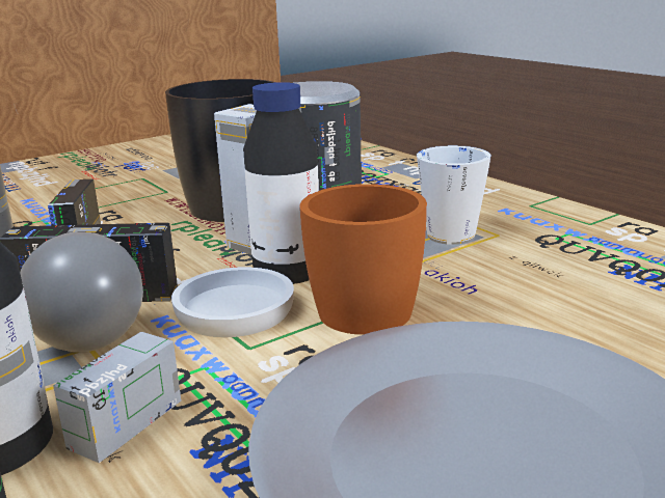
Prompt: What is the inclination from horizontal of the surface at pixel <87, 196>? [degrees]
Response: 89

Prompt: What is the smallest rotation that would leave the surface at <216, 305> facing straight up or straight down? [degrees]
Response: 0

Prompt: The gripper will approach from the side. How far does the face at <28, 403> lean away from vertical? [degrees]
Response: 0

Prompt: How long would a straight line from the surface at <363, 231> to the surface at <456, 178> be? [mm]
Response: 152

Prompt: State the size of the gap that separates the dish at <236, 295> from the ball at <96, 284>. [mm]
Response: 20

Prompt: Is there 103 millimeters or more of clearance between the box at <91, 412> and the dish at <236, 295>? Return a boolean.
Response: False

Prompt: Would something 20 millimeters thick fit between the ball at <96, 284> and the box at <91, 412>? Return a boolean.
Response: True

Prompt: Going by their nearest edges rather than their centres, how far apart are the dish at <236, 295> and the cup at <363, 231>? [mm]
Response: 12

